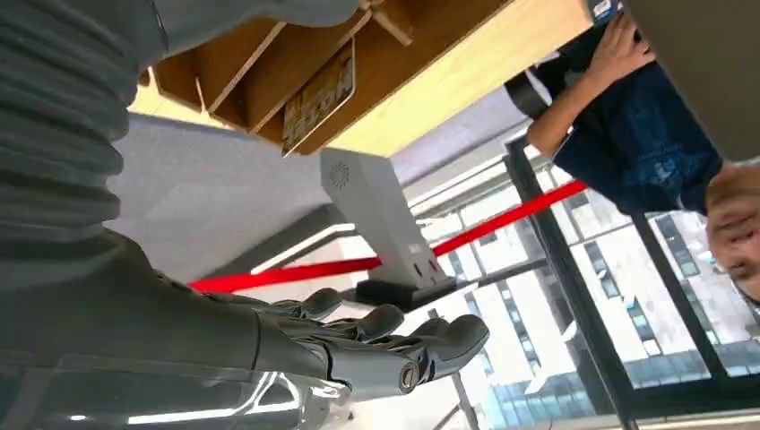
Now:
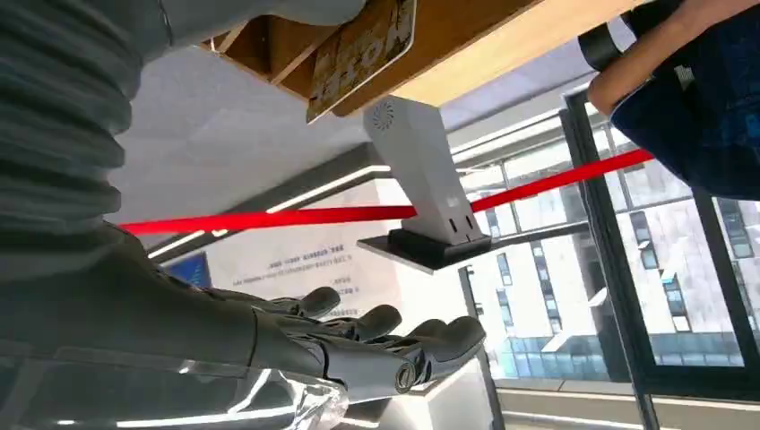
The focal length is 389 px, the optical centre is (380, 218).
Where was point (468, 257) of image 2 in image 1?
[435, 298]
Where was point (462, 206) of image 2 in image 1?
[425, 251]
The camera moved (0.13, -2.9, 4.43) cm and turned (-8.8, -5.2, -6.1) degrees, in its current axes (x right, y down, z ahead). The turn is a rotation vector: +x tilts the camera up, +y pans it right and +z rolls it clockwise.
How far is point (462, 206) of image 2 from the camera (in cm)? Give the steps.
In image 1: (425, 251)
Lens distortion: small
Without the rotation = (425, 251) rotated by (8.8, 5.2, 6.1) degrees = (460, 198)
Disparity in y = 198 - 206 = -8 px, too small to triangulate
Depth by eye ~ 130.8 cm
